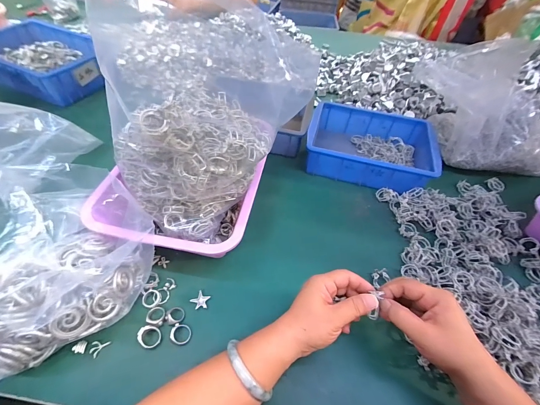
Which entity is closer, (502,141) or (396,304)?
(396,304)

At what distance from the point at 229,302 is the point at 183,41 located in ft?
2.364

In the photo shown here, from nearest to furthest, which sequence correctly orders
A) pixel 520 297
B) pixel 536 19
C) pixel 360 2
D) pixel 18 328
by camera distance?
pixel 18 328
pixel 520 297
pixel 536 19
pixel 360 2

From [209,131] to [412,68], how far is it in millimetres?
615

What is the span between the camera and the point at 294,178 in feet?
1.754

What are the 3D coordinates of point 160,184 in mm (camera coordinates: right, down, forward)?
(-135, -23, 329)

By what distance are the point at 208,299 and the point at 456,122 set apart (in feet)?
1.873

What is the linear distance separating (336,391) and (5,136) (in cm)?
67.5

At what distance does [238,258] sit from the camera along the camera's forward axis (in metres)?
0.413

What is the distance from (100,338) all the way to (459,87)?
80.3 centimetres

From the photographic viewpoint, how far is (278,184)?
20.45 inches

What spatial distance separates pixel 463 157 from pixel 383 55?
38.4 centimetres

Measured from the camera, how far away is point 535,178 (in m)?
0.532

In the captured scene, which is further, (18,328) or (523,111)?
(523,111)

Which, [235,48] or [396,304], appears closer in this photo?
[396,304]

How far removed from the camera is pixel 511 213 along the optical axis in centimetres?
45.5

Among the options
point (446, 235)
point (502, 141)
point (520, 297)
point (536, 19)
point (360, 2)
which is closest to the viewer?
point (520, 297)

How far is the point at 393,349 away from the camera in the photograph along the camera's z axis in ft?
1.153

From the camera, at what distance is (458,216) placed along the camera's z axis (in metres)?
0.474

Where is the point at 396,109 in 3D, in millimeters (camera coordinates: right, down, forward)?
(307, -226, 646)

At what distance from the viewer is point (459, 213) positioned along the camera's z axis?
0.473 metres

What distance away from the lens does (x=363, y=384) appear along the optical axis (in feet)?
1.065

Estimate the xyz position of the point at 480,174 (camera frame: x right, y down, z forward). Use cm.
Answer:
(41.5, -5.5, 52.4)
